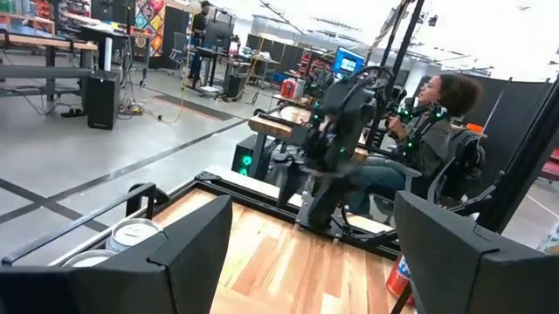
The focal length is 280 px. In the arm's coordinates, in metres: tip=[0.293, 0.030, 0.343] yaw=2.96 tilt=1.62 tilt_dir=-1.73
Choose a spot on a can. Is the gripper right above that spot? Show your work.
Can: pixel (134, 229)
Where the gripper would land: below the picture
Error right in the picture: about -0.155 m
Error up in the picture: about 0.212 m
Picture right, in the arm's axes = (cos(yaw), sin(yaw)) = (cos(2.96), sin(2.96)) = (-0.984, 0.181)
Picture up, in the arm's axes = (-sin(yaw), cos(yaw)) = (-0.181, -0.984)
Move = error right * picture right + error up * picture up = -0.155 * (-0.984, 0.181) + 0.212 * (-0.181, -0.984) = (0.114, -0.237) m
Goal = tip + move = (0.293, 0.030) + (0.114, -0.237) = (0.407, -0.207) m
Distance to move = sqrt(0.114^2 + (-0.237)^2) = 0.263 m
Lined up (within 0.02 m)? 0.263 >= 0.02, so no
